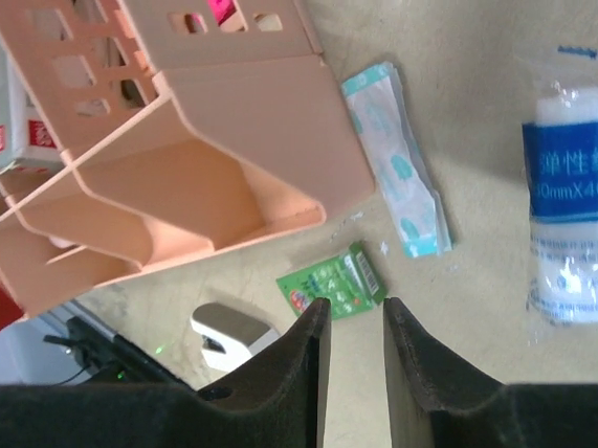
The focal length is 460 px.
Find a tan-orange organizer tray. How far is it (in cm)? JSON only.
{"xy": [209, 170], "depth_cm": 24.4}
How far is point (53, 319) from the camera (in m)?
0.513
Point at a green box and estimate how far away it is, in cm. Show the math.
Pixel: (341, 280)
Endpoints: (320, 262), (346, 316)
Apparent size = sqrt((346 - 320)**2 + (316 - 262)**2) = 60 px
True size ~ 3.2 cm
Depth = focal length * true size / apparent size = 460 * 3.2 / 60 = 24.5 cm
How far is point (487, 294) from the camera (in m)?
0.215
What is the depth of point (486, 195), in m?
0.196
